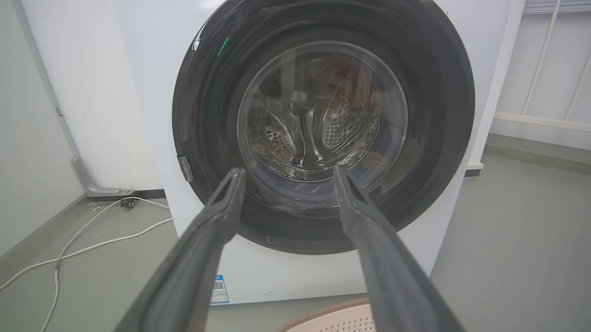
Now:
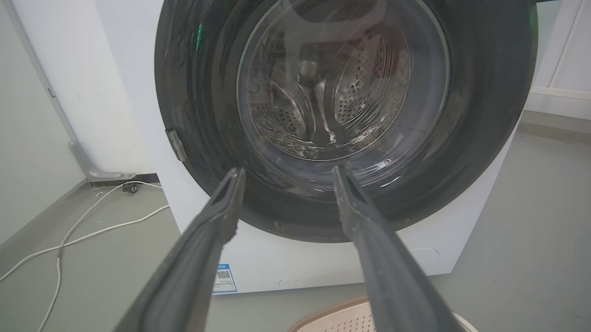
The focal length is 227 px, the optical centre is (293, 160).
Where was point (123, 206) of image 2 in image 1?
[120, 221]
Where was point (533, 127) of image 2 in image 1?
[509, 151]
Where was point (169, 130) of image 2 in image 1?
[180, 155]
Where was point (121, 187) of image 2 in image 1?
[118, 202]
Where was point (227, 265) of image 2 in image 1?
[221, 276]
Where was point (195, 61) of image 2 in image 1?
[205, 102]
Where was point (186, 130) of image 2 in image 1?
[194, 156]
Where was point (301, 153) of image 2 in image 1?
[291, 174]
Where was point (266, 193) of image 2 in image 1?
[259, 210]
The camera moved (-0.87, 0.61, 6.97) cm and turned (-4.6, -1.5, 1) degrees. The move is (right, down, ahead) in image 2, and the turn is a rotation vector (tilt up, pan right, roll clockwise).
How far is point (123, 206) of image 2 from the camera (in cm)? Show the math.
Match in image 1: (120, 221)
Lens distortion: small
Corrected for the turn = (120, 221) rotated by (4.6, 1.5, -1) degrees = (133, 204)
Disparity in x = 133 - 123 = 10 px
Pixels from centre = 133 - 293 = -160 px
Depth = (focal length * move right - pixels from centre * move ahead) / disparity = (227 * (-0.87) - (-160) * 6.97) / 10 = (-197.49 - (-1115.2)) / 10 = 917.71 / 10 = 91.8 cm
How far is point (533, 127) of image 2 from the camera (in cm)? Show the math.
Match in image 1: (509, 151)
Lens distortion: too large to triangulate
Depth ≈ 120.1 cm
